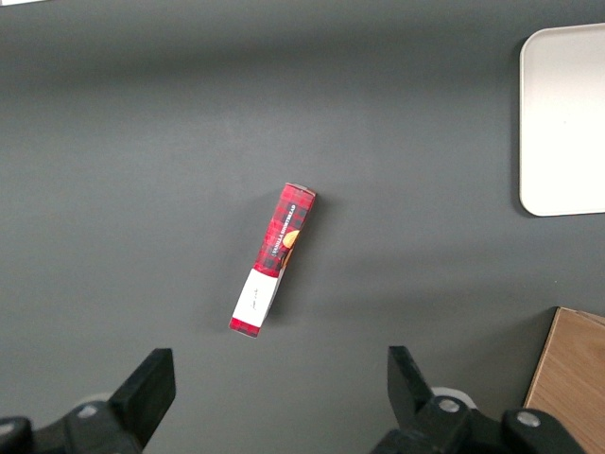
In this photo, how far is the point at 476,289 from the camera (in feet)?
1.827

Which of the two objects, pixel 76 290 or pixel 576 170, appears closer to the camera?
pixel 576 170

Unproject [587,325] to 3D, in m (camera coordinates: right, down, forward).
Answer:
(0.382, 0.127, 0.493)

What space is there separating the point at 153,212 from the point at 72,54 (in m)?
0.254

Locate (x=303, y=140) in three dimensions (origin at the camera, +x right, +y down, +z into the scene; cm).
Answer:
(-0.2, -13.4, 53.6)

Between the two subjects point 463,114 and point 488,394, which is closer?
point 463,114

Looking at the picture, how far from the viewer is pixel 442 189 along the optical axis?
1.768 ft

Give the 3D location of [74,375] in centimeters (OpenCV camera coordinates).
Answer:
(-37.7, 23.3, 59.4)

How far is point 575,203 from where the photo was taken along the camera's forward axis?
0.537 metres

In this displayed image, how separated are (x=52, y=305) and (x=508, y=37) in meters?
0.791

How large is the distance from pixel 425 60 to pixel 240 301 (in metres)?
0.426

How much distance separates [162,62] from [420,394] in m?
0.567

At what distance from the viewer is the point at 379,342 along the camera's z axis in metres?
0.580

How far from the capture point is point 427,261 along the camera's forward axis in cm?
55.3

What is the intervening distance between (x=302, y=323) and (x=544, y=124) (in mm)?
461

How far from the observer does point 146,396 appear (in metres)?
0.117

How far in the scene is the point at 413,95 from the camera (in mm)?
523

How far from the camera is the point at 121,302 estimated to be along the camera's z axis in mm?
575

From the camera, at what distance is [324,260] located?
55.8cm

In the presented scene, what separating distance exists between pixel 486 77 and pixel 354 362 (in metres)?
0.467
